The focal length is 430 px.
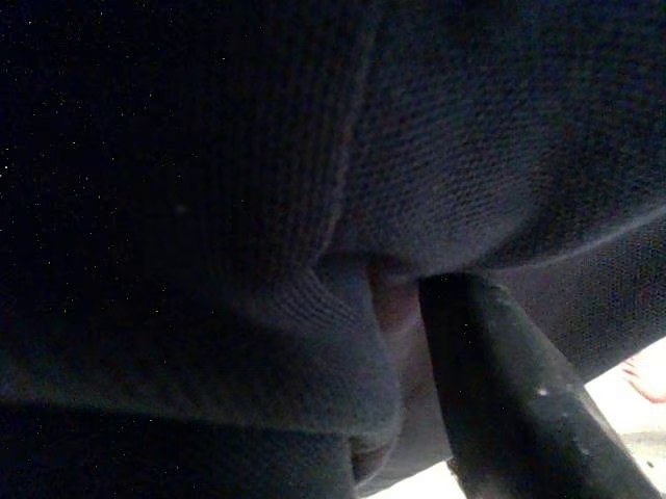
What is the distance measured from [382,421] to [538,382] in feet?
0.075

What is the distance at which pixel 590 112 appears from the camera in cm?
5.2

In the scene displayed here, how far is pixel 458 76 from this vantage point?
0.052m

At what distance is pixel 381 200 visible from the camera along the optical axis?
0.185ft

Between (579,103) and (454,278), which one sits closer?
(579,103)

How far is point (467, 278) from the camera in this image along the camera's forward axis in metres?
0.072

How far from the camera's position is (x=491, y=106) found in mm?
51

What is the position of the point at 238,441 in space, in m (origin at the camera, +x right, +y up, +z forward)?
(-0.013, -0.025, 0.056)

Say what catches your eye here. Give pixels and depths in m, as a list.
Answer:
- dark fabric (208, 208): 0.058 m

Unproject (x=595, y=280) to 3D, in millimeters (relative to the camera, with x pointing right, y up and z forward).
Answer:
(61, -7, 99)

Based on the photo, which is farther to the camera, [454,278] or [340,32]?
[454,278]

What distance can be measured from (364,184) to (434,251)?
0.049ft

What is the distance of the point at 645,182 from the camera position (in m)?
0.056

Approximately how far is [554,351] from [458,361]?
0.014 metres

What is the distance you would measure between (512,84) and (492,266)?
3.4cm

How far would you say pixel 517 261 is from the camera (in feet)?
0.232

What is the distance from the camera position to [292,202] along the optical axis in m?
0.058
